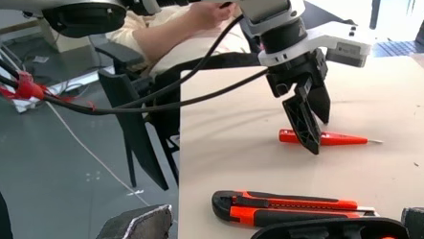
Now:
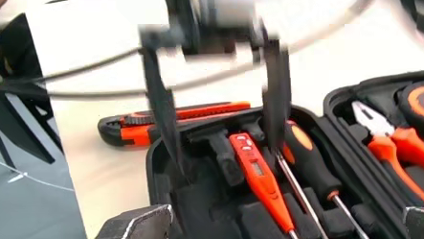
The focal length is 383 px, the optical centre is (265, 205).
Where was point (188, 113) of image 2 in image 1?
[294, 203]
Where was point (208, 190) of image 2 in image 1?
out of view
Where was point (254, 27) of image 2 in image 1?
moved
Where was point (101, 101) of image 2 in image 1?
[221, 171]
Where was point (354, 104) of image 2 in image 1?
out of view
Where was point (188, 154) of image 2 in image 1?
out of view
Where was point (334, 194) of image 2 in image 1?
out of view
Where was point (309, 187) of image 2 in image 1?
out of view
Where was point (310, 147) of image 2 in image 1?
out of view
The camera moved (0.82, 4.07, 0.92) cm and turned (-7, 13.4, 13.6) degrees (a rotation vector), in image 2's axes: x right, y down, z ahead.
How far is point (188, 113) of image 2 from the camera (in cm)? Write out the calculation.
In image 1: (294, 203)
Lens distortion: small
With the camera's turn undone = (294, 203) rotated by (7, -13.4, -13.6) degrees = (197, 160)
Shift in y = 160 − 113 = 47 px
Pixels from centre = 160 − 205 = -45 px
Depth = (focal length × move down − pixels from centre × move ahead) ÷ shift = (383 × 4.07 − (-45) × 0.92) ÷ 47 = (1558.81 − (-41.4)) ÷ 47 = 1600.21 ÷ 47 = 34.0 cm
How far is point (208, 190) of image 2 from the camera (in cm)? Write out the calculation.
In image 1: out of view, so can't triangulate
Depth ≈ 28.6 cm
